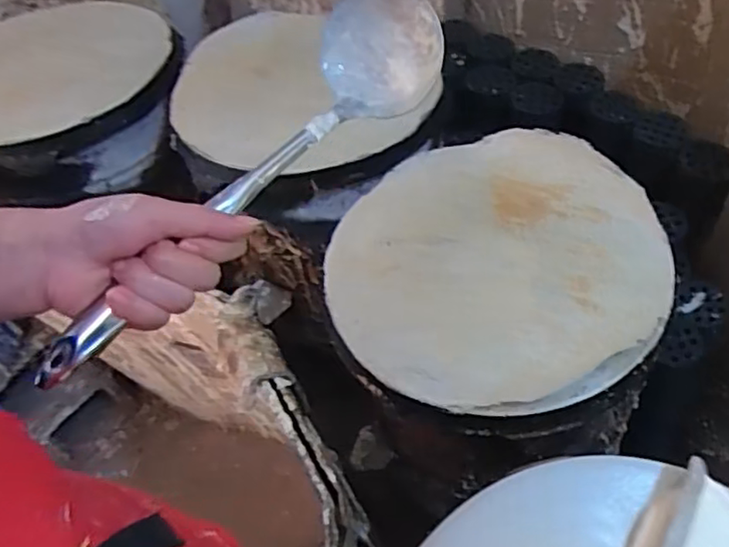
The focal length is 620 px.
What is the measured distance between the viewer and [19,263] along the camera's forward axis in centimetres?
38.1

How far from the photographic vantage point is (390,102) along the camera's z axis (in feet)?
1.553

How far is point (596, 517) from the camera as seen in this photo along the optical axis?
1.559 feet

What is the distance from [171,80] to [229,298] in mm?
419

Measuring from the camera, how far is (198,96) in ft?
3.235

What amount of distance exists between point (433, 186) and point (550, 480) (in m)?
0.411

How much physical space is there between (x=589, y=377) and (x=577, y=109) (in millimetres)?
701

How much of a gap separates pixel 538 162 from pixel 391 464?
18.12 inches

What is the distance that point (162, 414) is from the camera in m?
1.682

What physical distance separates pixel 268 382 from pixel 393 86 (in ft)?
1.311

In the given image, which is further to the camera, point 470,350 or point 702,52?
point 702,52

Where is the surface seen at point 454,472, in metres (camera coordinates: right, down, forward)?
(0.108, 0.236, 0.727)

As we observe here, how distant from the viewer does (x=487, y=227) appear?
0.714m

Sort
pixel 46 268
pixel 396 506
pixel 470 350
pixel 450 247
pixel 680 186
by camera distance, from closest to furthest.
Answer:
1. pixel 46 268
2. pixel 470 350
3. pixel 450 247
4. pixel 680 186
5. pixel 396 506

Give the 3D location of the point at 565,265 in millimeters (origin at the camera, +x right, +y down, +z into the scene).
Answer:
(224, -9, 660)

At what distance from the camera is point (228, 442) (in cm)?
162.8

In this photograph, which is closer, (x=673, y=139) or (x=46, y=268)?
(x=46, y=268)

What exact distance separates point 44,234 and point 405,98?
0.245 meters

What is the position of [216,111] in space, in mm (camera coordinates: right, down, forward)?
(-201, -231, 945)

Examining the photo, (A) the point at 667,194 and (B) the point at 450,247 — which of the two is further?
(A) the point at 667,194

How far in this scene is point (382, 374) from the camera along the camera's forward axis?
2.042 feet

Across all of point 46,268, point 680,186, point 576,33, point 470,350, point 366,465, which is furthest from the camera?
point 576,33

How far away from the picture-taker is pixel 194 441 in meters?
1.651
